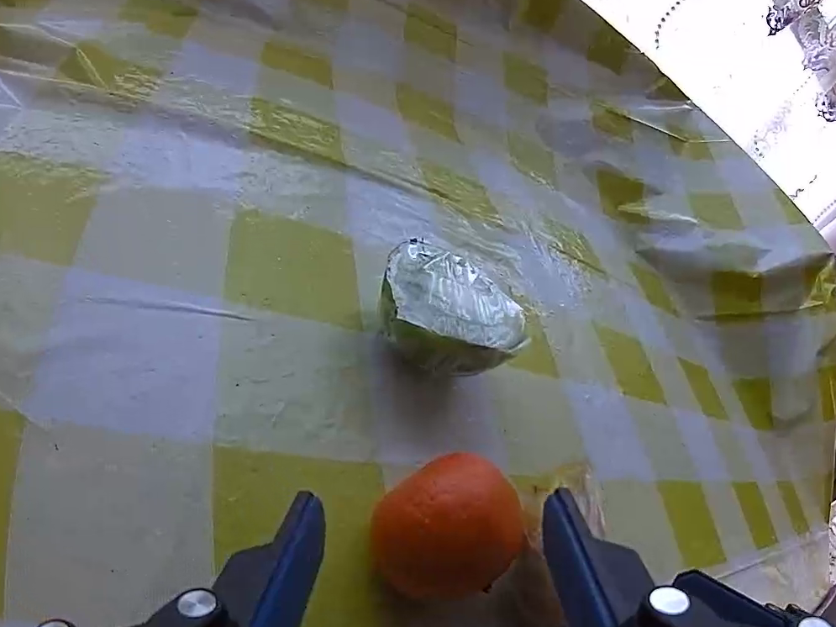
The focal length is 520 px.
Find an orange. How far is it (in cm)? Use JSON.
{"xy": [446, 529], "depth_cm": 12.4}
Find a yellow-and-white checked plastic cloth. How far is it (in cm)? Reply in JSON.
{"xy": [114, 105], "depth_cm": 18.7}
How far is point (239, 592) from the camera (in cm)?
8.1
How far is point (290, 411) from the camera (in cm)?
16.1
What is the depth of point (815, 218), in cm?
90.5
